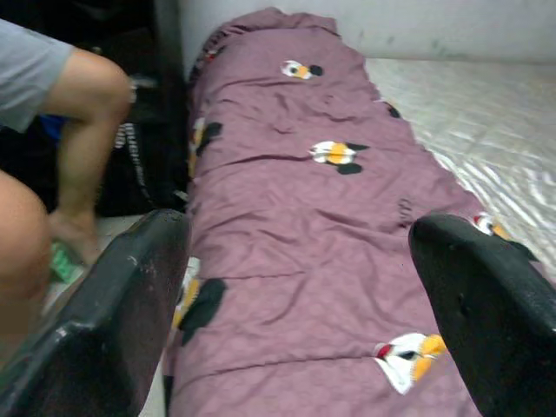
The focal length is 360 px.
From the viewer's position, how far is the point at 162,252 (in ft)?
0.258

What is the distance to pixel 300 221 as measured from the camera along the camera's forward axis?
0.567 metres

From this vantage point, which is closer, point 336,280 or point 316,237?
point 336,280

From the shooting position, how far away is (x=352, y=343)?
1.328ft

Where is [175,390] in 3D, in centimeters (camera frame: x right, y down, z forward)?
(-12.3, 21.2, 41.1)

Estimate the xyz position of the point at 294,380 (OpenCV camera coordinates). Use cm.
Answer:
(1.4, 17.9, 36.9)

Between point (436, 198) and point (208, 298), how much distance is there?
0.438 metres

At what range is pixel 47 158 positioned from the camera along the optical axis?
0.865 m

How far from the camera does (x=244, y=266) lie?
502mm

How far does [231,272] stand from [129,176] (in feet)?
2.286

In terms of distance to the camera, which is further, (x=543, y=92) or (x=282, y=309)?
(x=543, y=92)

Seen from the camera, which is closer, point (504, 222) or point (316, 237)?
point (316, 237)

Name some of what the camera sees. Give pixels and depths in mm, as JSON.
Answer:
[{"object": "leg", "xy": [79, 157], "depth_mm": 794}]

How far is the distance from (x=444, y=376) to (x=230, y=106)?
2.439ft

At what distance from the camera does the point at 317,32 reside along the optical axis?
1210 mm

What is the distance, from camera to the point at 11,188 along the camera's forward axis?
41.3cm

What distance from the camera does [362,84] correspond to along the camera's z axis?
41.18 inches

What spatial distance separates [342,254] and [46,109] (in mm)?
645
